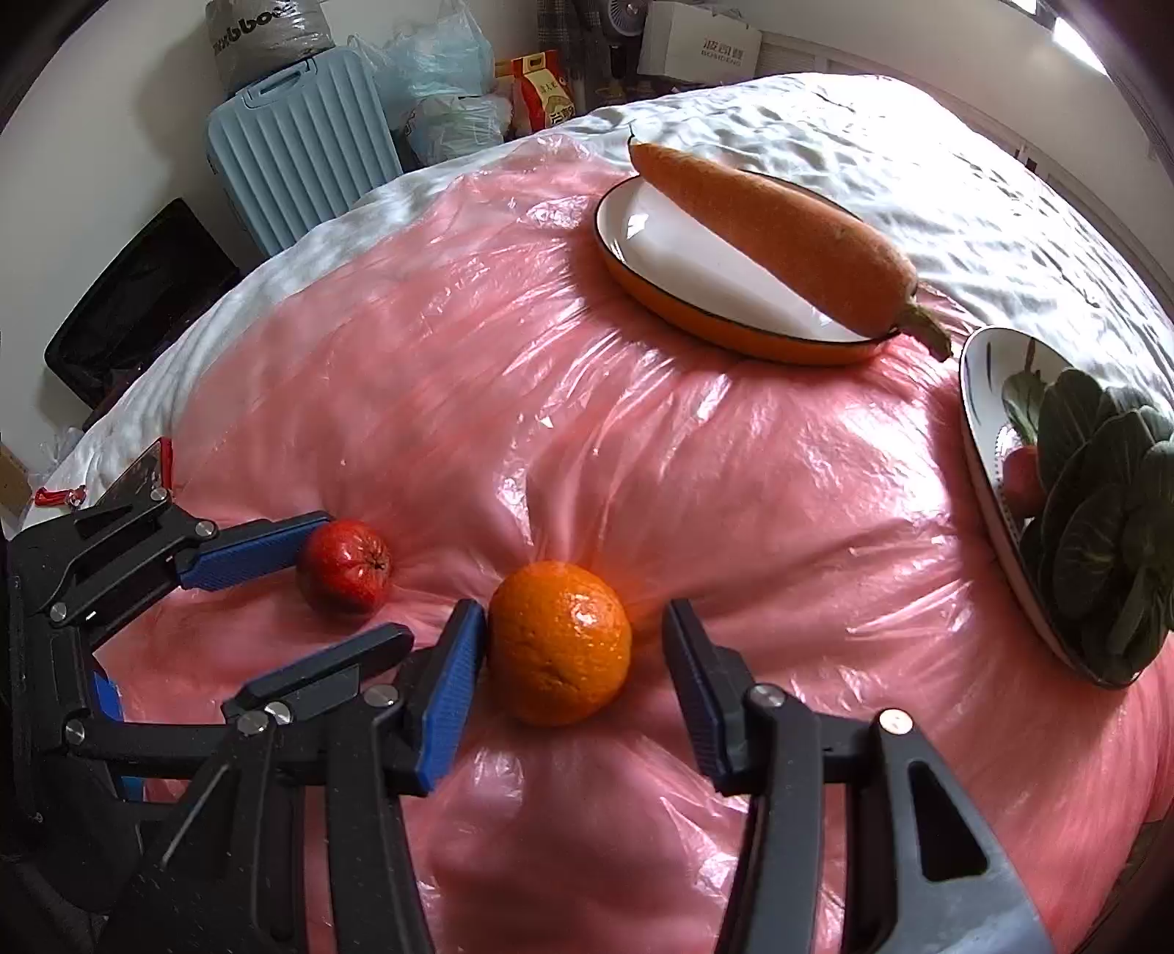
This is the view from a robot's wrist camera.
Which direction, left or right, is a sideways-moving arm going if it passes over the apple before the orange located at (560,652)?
right

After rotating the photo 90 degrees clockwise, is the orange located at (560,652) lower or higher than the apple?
lower

